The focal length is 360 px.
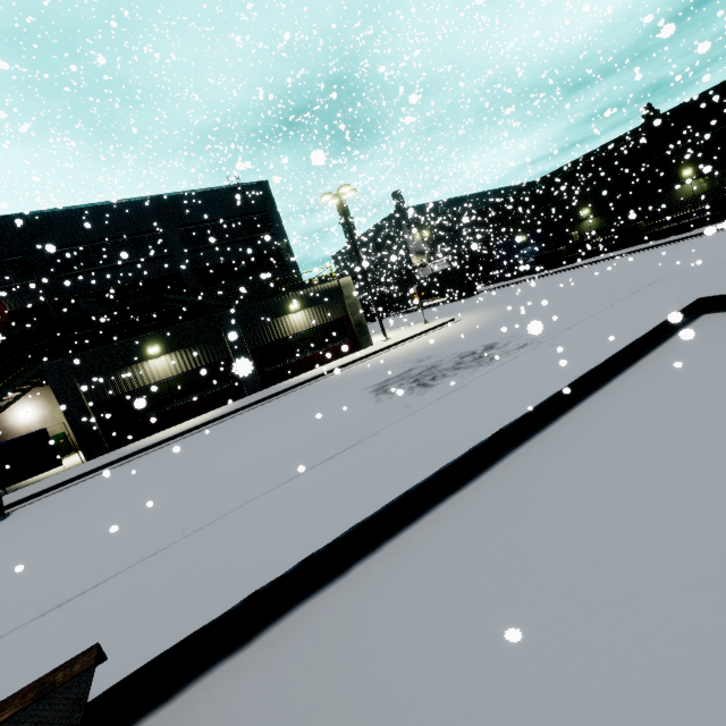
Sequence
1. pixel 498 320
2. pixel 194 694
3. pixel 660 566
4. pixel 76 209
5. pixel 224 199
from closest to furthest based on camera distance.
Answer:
1. pixel 660 566
2. pixel 194 694
3. pixel 498 320
4. pixel 76 209
5. pixel 224 199

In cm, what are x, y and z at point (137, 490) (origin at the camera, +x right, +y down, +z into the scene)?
(-657, 372, 1059)

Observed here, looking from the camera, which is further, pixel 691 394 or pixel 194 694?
pixel 691 394

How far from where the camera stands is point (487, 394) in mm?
7832

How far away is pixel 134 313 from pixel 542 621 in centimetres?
2889

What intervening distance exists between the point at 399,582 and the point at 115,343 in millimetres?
19064

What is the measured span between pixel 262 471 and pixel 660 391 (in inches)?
324

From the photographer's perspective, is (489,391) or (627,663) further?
(489,391)

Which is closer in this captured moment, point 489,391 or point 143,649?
point 143,649

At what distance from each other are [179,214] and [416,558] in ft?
97.7

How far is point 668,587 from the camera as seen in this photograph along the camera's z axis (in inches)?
122

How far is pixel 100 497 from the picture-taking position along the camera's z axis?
11.2m

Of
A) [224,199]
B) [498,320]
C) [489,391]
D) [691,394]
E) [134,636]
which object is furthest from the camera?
[224,199]

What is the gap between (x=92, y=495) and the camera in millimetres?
11844

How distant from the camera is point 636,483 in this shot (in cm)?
441

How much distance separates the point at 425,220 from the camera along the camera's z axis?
191ft

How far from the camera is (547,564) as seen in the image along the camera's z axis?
3734 mm

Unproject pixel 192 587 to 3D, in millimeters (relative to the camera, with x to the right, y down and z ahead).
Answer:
(-2153, 2826, 4578)

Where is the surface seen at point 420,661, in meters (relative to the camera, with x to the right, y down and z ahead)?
(0.50, 2.63, 3.20)

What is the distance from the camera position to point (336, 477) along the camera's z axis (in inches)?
249

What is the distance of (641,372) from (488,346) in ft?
20.7

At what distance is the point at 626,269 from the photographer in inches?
835

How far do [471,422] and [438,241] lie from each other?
189 feet
